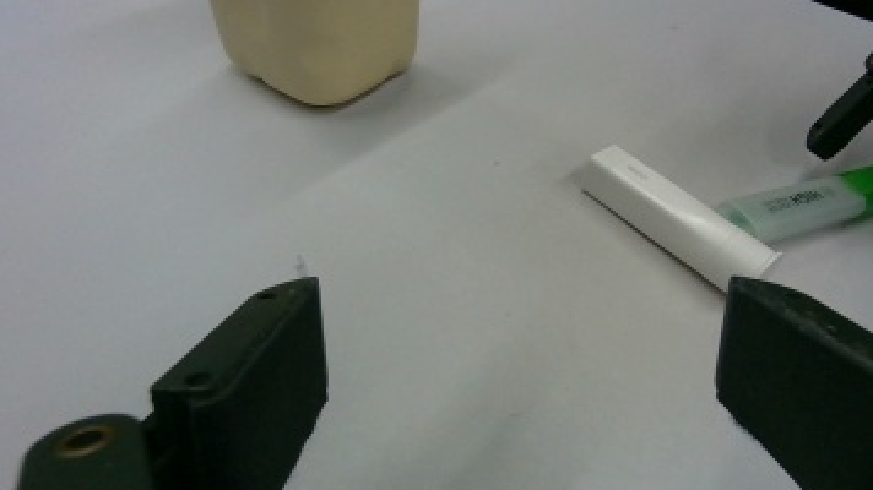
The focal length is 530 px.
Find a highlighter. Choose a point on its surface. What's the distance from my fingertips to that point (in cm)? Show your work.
Where the fingertips would meet: at (525, 305), depth: about 11.4 cm
Highlighter: at (781, 214), depth: about 24.0 cm
Forward = object depth - fingertip depth = 24.0 - 11.4 = 12.6 cm
Right of the fingertips: about 12.7 cm
Down from the fingertips: about -3.3 cm
Distance = sqrt(forward^2 + right^2 + down^2) = sqrt(12.6^2 + 12.7^2 + (-3.3)^2) = 18.2 cm
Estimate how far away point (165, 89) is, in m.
0.27
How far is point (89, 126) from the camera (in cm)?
24.5
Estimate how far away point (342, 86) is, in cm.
26.0
